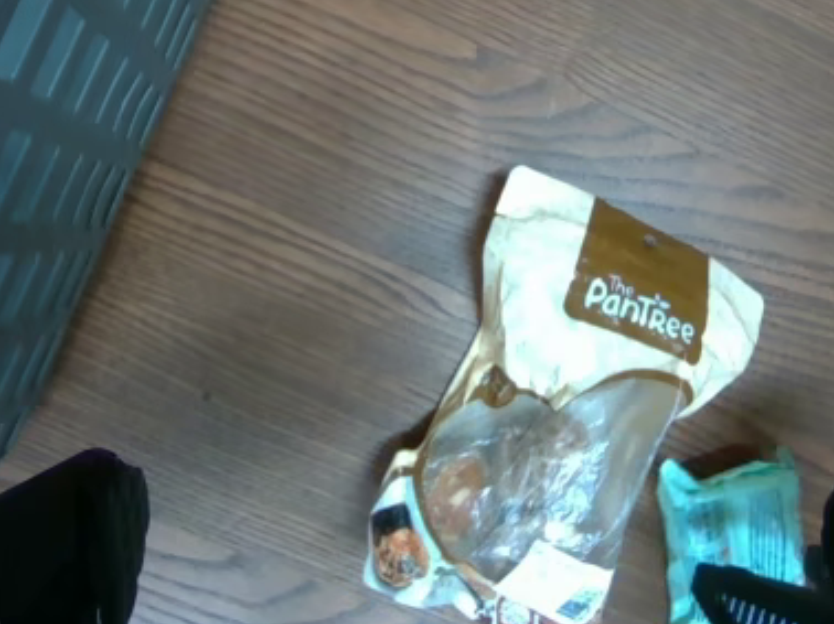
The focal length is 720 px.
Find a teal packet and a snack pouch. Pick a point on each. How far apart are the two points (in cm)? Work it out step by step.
Teal packet: pixel (733, 510), depth ≈ 35.4 cm
Snack pouch: pixel (621, 318), depth ≈ 33.1 cm
Difference across the image ≈ 11.6 cm
Depth difference = 35.4 − 33.1 = 2.3 cm
Total distance = √(difference across the image² + depth difference²) = √(11.6² + 2.3²) = 11.8 cm
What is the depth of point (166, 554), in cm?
35.0
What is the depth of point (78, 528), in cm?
8.4
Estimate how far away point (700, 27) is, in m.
0.396
